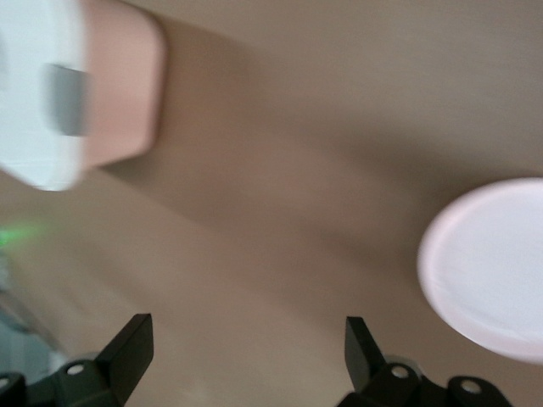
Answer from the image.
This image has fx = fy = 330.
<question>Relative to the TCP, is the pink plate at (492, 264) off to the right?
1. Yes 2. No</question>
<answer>1</answer>
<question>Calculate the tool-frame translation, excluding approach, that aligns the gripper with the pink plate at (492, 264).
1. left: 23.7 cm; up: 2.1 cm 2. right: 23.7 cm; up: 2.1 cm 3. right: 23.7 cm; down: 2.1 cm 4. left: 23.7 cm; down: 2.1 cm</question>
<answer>3</answer>
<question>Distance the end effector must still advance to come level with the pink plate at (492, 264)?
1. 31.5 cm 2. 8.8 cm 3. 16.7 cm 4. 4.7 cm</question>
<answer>3</answer>
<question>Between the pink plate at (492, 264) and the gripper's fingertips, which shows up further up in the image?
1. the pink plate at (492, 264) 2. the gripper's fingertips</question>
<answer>1</answer>
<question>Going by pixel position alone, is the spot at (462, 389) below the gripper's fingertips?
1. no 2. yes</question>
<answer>2</answer>
